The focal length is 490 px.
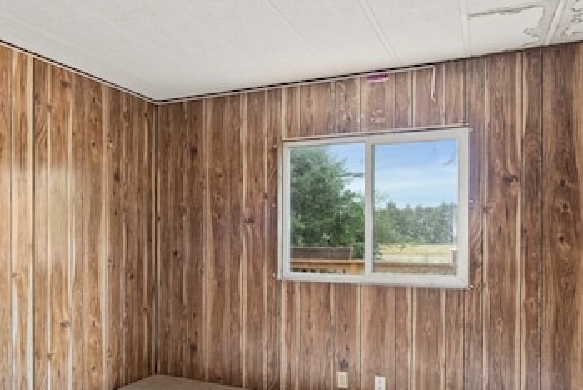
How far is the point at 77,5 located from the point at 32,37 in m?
0.60

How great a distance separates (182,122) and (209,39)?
1457mm

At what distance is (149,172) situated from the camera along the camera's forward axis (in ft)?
13.9

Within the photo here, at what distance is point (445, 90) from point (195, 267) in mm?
2366

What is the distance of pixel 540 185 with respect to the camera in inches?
125

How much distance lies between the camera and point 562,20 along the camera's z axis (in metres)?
2.84

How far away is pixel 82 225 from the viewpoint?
3.49m

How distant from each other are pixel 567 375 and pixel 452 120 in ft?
5.66

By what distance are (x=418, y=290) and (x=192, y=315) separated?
6.26 feet

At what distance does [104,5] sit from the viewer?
2.44 m

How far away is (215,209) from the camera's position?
13.4 ft

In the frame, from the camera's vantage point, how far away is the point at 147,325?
410 centimetres

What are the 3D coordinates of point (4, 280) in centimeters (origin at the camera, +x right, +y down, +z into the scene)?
(-179, 53, 281)

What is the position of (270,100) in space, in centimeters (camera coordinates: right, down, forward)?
(-18, -74, 395)

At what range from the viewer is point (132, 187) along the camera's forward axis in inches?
158

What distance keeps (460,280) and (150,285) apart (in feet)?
8.32

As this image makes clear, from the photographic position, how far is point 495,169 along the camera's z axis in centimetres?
328

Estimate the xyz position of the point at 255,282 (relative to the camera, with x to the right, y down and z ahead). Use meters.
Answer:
(-0.30, 0.72, 3.89)

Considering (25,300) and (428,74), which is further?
(428,74)

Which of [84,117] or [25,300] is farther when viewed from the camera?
[84,117]
